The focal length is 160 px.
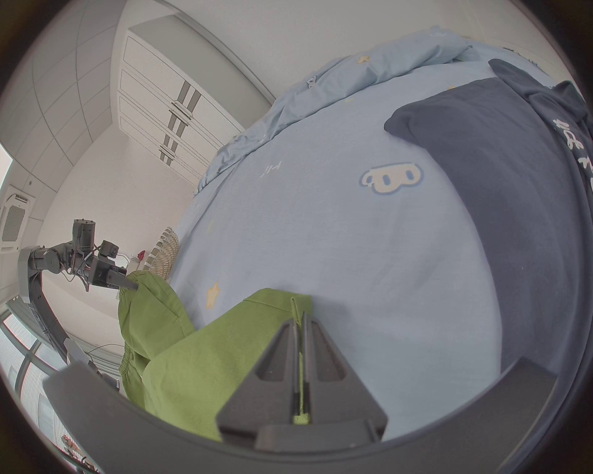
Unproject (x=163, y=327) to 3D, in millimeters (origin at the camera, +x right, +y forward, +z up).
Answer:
(-162, 145, -111)

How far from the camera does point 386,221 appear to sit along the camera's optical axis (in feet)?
0.330

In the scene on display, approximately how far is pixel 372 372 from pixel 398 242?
0.247ft

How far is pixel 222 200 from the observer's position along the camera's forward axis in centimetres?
40.8

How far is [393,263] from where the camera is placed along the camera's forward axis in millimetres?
85

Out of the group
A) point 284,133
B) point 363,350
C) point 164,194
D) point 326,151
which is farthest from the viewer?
point 164,194

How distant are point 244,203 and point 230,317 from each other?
21.3cm

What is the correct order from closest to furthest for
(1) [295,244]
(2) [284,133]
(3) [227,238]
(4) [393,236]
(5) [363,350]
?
(5) [363,350] < (4) [393,236] < (1) [295,244] < (3) [227,238] < (2) [284,133]

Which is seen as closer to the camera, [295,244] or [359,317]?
[359,317]

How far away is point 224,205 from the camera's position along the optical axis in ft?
1.193

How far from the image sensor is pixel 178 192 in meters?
2.057

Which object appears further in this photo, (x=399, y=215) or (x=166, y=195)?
(x=166, y=195)

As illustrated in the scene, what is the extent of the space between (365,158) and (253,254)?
160mm

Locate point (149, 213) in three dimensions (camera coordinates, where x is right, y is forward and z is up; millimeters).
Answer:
(-2242, 1902, 365)

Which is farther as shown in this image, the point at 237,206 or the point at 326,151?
the point at 237,206

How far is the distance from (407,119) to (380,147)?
4.0 centimetres

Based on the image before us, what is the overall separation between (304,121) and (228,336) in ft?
1.489

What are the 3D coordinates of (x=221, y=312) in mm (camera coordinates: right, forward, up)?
(-84, 162, -85)

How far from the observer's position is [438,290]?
62mm

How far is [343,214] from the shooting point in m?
0.128

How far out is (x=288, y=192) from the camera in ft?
0.662

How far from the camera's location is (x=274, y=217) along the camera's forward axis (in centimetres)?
18.9

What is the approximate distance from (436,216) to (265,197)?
212 millimetres
